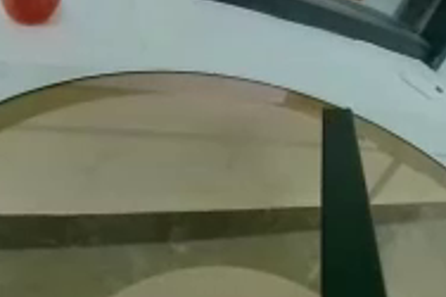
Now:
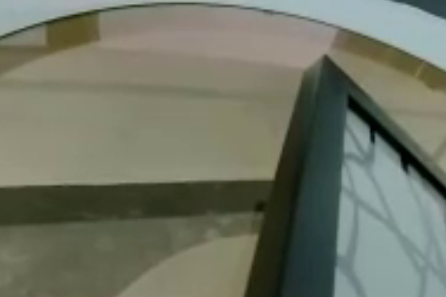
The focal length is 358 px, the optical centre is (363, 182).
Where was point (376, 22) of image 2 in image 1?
[321, 72]
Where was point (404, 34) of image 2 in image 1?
[354, 73]
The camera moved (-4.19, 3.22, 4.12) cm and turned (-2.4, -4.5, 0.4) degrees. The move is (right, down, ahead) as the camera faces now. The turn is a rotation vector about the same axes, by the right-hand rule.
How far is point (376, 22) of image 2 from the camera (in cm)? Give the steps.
Match in image 1: (321, 72)
Lens distortion: too large to triangulate
Depth by eye ≈ 60.2 cm
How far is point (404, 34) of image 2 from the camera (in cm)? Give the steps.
Match in image 1: (354, 73)
Lens distortion: too large to triangulate
Depth by eye ≈ 62.4 cm
